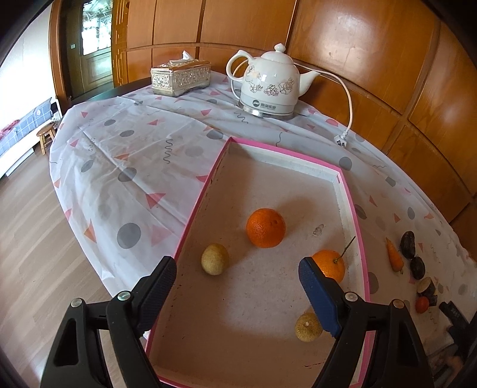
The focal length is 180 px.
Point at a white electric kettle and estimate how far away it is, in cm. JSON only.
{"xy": [270, 85], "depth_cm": 34.3}
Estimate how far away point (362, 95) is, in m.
0.34
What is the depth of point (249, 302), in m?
0.15
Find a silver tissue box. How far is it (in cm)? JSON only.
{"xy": [180, 78], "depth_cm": 41.5}
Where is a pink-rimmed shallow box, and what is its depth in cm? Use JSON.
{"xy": [355, 221], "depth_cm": 19.6}
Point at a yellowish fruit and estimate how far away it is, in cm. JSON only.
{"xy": [215, 258], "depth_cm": 14.9}
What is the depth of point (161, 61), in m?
0.65
